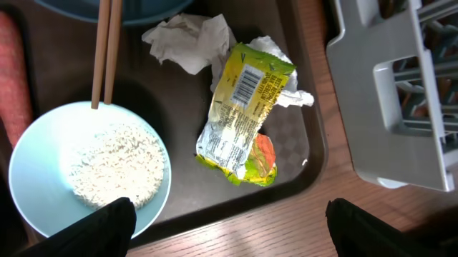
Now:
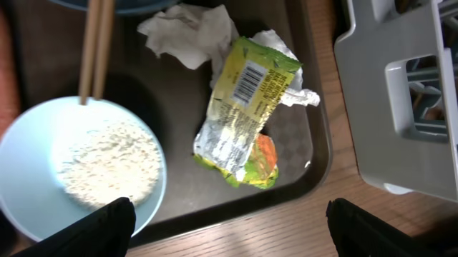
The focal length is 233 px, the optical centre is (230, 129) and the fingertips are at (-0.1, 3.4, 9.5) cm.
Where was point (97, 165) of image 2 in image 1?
[105, 167]
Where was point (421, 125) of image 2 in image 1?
[409, 122]
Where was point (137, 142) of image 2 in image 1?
[142, 144]
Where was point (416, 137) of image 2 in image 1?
[404, 133]
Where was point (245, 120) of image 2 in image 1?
[244, 120]
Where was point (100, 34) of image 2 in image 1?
[110, 44]
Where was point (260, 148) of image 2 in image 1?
[259, 147]
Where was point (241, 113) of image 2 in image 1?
[240, 113]
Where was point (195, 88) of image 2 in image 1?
[196, 92]
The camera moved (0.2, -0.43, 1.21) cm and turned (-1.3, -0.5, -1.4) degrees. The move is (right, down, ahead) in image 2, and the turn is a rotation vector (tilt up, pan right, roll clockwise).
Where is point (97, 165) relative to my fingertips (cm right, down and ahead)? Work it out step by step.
In image 1: (105, 167)
Lens distortion: small
With the camera's turn undone = (105, 167) rotated by (1.3, 0.5, 1.4) degrees = (107, 158)
Disparity in x = 107 - 97 = 10 px
Pixels from centre = 107 - 230 = -123 px
Depth = (focal length * move right - pixels from centre * move ahead) / disparity = (233 * 0.2 - (-123) * 1.21) / 10 = (46.6 - (-148.83)) / 10 = 195.43 / 10 = 19.5 cm
Right of the camera = (x - centre x) * depth / focal length = (97 - 230) * 19.5 / 233 = -11.1 cm
Down from the camera = (y - centre y) * depth / focal length = (165 - 129) * 19.5 / 233 = 3.0 cm
From the fingertips = (right, down, depth) - fingertips = (-11.1, 3.0, 19.5) - (-0.1, 3.4, 9.5) = (-11.0, -0.4, 10.0) cm
Between the fingers? no
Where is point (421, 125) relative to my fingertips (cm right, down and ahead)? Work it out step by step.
In image 1: (409, 122)
Lens distortion: small
With the camera's turn undone = (409, 122) rotated by (1.3, 0.5, 1.4) degrees = (413, 121)
Disparity in x = 413 - 421 = -8 px, too small to triangulate
Depth ≈ 21.4 cm
Right of the camera ≈ 17.7 cm
Down from the camera ≈ -0.3 cm
From the fingertips = (right, down, depth) - fingertips = (17.7, -0.3, 21.4) - (-0.1, 3.4, 9.5) = (17.8, -3.7, 11.9) cm
Between the fingers? no
